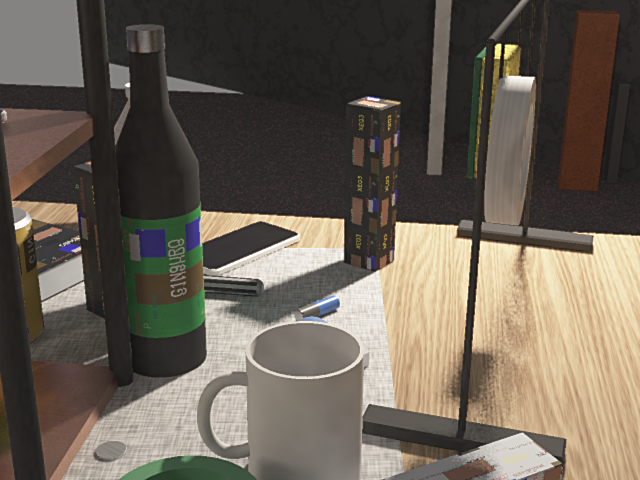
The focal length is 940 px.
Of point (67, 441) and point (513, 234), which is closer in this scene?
point (67, 441)

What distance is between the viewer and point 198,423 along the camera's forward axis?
2.205 feet

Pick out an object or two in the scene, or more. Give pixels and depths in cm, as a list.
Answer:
- mug (294, 407): 64.2 cm
- bottle (159, 220): 78.0 cm

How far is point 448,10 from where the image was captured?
12.229 feet

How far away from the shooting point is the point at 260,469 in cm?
67.7

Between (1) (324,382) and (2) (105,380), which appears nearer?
(1) (324,382)

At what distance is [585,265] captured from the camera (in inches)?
42.26

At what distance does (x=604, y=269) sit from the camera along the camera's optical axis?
1.064 metres

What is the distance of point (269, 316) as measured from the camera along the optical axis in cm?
94.8

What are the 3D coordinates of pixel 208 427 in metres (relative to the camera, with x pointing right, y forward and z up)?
(-0.080, 0.673, -0.134)

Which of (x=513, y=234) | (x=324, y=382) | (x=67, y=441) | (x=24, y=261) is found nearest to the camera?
(x=324, y=382)

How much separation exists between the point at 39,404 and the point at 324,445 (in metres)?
0.258

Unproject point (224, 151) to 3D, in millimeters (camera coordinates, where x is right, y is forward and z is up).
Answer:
(-435, 4288, 403)

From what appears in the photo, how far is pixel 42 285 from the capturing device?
0.972 m

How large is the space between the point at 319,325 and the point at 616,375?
30.7cm

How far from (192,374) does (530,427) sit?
0.973 ft

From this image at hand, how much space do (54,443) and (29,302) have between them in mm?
196

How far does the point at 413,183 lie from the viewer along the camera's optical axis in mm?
3891
